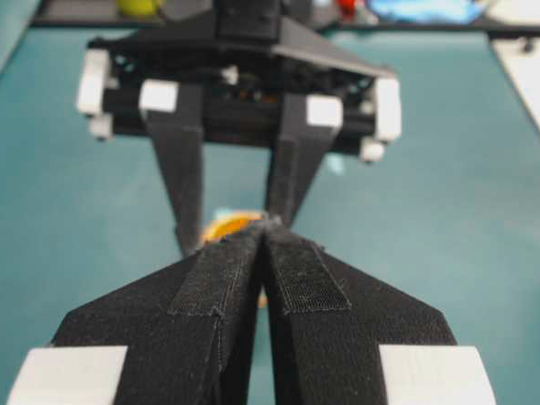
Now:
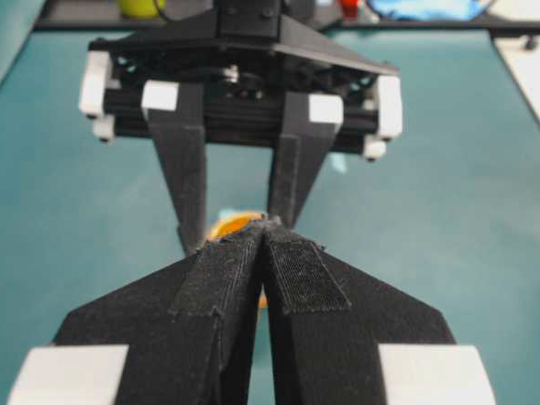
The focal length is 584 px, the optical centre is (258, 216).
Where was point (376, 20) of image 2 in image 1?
[374, 21]
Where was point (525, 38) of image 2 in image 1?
[523, 41]
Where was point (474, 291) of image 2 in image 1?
[472, 294]
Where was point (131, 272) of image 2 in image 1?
[127, 272]
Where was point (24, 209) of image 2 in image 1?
[19, 208]
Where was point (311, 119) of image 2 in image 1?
[309, 121]
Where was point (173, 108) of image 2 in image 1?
[172, 109]
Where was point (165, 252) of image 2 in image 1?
[161, 252]
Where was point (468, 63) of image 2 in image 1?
[466, 65]
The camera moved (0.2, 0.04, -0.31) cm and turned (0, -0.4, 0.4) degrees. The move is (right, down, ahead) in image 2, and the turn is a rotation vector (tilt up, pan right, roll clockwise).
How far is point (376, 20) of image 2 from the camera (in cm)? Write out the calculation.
Match in image 1: (374, 21)
Lens distortion: small
With the camera's turn undone = (374, 21) rotated by (0, 0.4, -0.4) degrees = (377, 20)
Disparity in x = 377 - 376 = 1 px, too small to triangulate
Estimated depth: about 96.0 cm
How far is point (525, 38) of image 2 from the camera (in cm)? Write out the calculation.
Match in image 1: (523, 41)
Lens distortion: small
With the camera's turn undone = (523, 41) rotated by (0, 0.4, -0.4) degrees = (527, 39)
Disparity in x = 527 - 525 = 2 px, too small to triangulate
Estimated depth: about 94.9 cm
